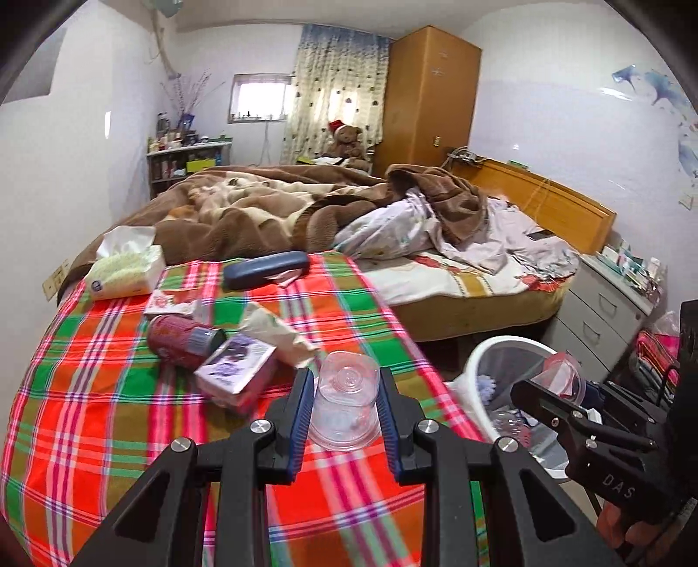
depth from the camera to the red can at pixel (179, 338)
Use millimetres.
Close to 230 mm.

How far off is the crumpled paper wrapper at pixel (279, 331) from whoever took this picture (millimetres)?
That's 253 mm.

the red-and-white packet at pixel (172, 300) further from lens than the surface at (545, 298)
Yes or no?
No.

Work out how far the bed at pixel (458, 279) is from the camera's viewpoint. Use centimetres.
Around 76.1 cm.

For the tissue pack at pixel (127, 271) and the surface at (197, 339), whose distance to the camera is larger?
The tissue pack at pixel (127, 271).

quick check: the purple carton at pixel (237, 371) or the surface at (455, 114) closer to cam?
The purple carton at pixel (237, 371) is nearer.

